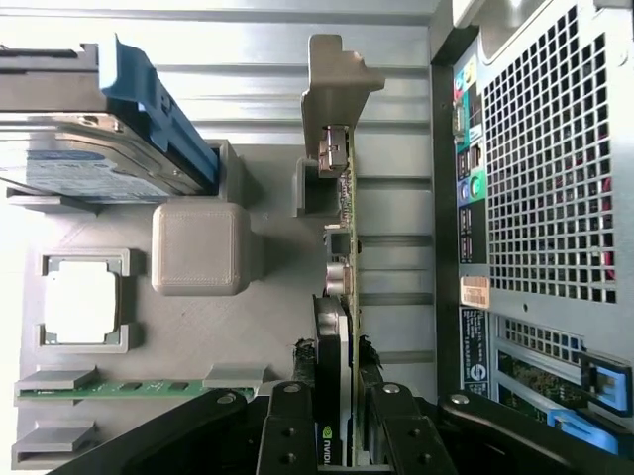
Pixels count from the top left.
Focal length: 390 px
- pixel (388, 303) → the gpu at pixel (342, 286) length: 0.125 meters
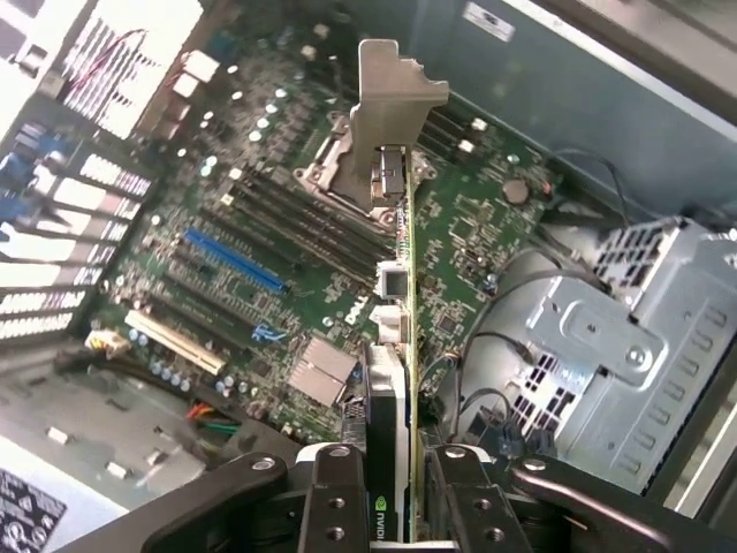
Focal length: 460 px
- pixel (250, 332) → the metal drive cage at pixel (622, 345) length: 0.275 meters
